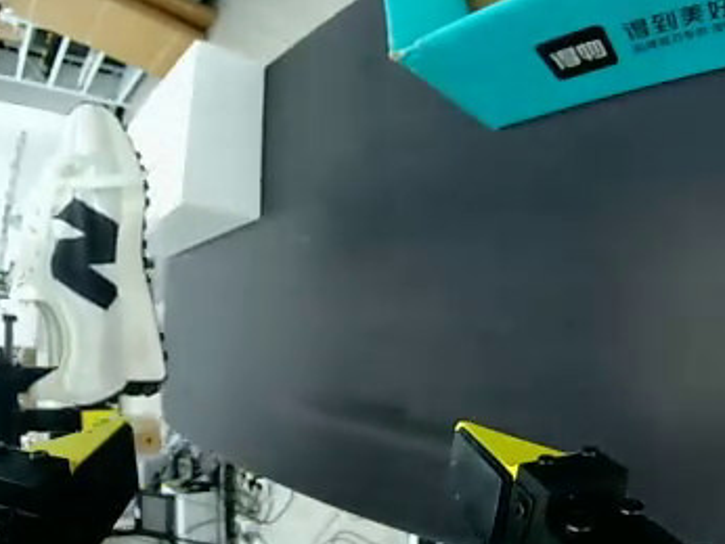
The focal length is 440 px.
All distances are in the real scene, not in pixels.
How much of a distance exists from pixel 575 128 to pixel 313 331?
39.5cm

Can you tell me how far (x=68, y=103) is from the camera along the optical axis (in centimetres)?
398.4

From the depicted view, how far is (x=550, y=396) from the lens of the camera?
1.144 ft

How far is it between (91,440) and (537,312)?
0.358 metres

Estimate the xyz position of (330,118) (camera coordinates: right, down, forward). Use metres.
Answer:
(-0.042, -0.216, 0.597)

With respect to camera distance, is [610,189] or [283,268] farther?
[283,268]

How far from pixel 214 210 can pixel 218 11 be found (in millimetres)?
3136

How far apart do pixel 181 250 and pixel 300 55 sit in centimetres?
46.7

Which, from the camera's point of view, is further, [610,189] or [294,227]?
[294,227]

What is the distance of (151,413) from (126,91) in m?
3.486

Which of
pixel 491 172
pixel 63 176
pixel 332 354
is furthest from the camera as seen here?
pixel 332 354

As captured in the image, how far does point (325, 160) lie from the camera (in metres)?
0.593

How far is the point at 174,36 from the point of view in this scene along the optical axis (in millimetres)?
2956

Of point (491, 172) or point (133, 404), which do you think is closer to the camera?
point (491, 172)

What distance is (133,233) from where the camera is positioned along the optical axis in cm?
34.3

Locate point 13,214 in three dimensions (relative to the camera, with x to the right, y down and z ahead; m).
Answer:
(-3.280, -0.568, 3.241)

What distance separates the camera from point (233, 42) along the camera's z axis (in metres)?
2.652

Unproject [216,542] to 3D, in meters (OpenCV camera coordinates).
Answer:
(-0.675, 1.357, 1.819)

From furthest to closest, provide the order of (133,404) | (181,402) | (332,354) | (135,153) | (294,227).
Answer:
(133,404) → (181,402) → (294,227) → (332,354) → (135,153)

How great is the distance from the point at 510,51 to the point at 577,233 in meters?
0.160

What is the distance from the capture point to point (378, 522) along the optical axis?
45.2 cm

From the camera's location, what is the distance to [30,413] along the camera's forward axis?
0.898ft

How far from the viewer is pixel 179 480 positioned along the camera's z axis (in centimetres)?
190.7
